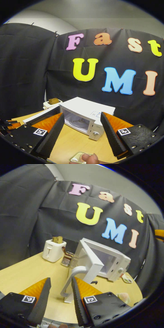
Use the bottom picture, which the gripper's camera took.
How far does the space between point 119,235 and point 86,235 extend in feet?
1.750

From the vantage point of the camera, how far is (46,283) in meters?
0.098

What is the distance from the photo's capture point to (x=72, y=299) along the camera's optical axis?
0.211 m

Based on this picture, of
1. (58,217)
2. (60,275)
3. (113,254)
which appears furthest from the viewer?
(58,217)

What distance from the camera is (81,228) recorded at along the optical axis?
93.7cm

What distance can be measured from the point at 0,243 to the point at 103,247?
90.9cm

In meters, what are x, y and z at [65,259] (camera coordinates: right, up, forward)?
(-0.134, -0.123, 0.567)

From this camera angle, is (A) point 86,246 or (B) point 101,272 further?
(B) point 101,272

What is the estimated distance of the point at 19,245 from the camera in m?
0.623

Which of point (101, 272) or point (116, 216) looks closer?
point (101, 272)

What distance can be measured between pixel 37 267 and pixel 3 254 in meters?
0.485

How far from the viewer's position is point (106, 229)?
0.974 m

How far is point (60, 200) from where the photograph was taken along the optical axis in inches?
32.24

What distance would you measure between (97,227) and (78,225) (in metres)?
0.264

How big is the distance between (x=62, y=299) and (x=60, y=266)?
333mm

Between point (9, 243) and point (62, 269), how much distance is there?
24.90 inches

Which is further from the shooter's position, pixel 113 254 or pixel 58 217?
pixel 58 217

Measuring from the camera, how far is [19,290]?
0.546 ft

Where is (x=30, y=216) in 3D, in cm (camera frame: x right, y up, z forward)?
(-59.5, 42.3, 65.3)

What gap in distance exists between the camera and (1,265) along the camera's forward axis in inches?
14.89

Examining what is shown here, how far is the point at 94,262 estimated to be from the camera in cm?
17.0

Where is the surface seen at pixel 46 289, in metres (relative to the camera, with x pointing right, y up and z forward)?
(-0.050, -0.077, 0.084)

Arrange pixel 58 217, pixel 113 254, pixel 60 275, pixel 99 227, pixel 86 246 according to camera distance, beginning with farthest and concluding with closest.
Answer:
pixel 99 227 → pixel 58 217 → pixel 113 254 → pixel 60 275 → pixel 86 246
